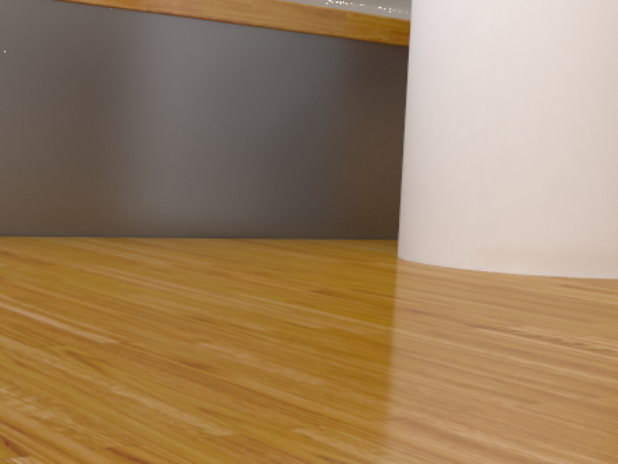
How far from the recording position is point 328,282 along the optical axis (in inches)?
55.2

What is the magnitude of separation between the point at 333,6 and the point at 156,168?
13443mm

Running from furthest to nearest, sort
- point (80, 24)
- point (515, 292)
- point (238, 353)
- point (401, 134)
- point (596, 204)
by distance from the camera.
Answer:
point (401, 134) → point (80, 24) → point (596, 204) → point (515, 292) → point (238, 353)

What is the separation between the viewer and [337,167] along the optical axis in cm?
220

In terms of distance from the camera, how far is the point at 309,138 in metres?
2.16

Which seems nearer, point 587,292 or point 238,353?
point 238,353

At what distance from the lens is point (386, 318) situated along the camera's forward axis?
3.62 ft

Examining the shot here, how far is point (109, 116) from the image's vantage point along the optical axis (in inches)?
76.9

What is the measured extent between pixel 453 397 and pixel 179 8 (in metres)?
1.37

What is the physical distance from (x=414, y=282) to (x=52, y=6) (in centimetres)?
79

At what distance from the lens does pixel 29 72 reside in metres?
1.88

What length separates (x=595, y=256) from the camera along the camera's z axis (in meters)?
1.64

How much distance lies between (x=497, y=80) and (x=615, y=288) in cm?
34

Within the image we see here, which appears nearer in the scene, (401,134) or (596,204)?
(596,204)

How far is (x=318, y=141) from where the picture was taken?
2172 millimetres

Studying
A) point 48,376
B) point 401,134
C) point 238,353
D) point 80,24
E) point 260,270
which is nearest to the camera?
point 48,376

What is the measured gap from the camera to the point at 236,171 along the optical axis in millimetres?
2086

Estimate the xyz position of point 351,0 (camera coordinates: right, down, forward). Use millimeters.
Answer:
(528, -2865, 15032)

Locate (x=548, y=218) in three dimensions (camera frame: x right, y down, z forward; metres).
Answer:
(0.32, -0.02, 1.64)

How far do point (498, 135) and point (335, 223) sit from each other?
1.98 feet

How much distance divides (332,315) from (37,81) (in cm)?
94

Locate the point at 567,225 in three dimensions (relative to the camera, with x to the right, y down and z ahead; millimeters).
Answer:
(351, -9, 1635)

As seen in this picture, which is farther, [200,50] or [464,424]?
[200,50]
